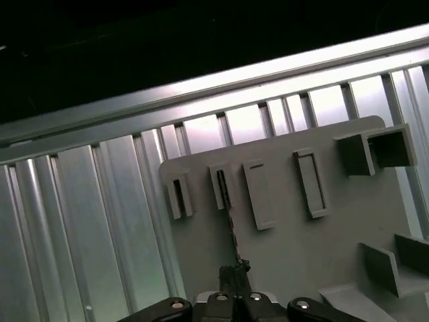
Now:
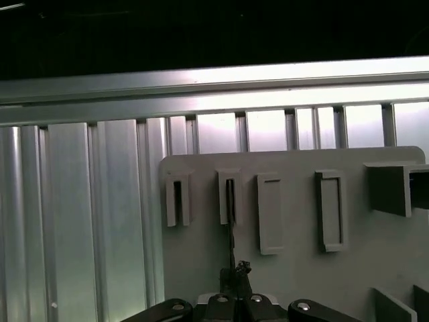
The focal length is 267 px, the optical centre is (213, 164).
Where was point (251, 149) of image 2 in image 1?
[234, 143]
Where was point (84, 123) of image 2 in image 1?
[88, 146]
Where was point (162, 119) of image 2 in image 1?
[154, 131]
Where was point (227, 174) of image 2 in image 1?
[217, 167]
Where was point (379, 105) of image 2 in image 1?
[338, 86]
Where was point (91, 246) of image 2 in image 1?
[112, 250]
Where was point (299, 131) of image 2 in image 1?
[274, 119]
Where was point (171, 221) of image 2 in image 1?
[176, 214]
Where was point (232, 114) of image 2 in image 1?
[214, 115]
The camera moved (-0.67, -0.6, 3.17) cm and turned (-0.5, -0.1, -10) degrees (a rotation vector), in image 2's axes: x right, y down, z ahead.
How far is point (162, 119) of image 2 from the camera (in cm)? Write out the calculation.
Match in image 1: (154, 131)
Lens distortion: small
Corrected for the turn = (154, 131) rotated by (0.5, 0.1, 10) degrees = (161, 119)
Parallax in x = 161 - 162 = -1 px, too small to triangulate
Depth by eye ≈ 21.0 cm
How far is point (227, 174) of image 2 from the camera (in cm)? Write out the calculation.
Match in image 1: (217, 167)
Lens distortion: small
Corrected for the turn = (217, 167) rotated by (0.5, 0.1, 10) degrees = (217, 165)
Parallax in x = 217 - 227 = -10 px
Pixels from centre = 217 - 213 = 4 px
Depth = (focal length · move right - pixels from centre · move ahead) / parallax = (267 · (-0.67) - 4 · 3.17) / (-10) = (-178.89 - 12.68) / (-10) = -191.57 / (-10) = 19.2 cm
